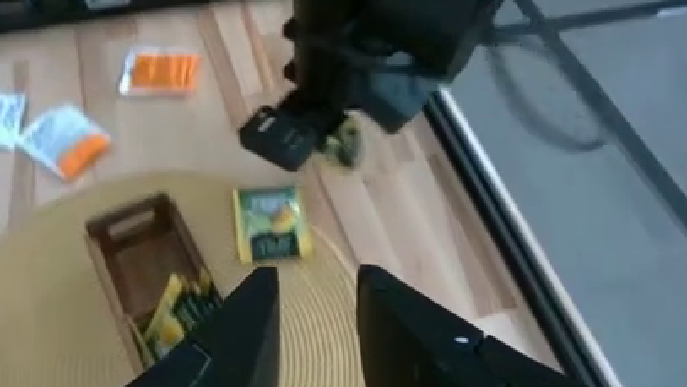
**Question:** Find the distance between the wooden tray at (140, 247) and the camera. (in cm) No need to be exact.
**Answer:** Approx. 48 cm.

**Question:** so is the wooden tray at (140, 247) left of the tool tip or what
**Answer:** Yes.

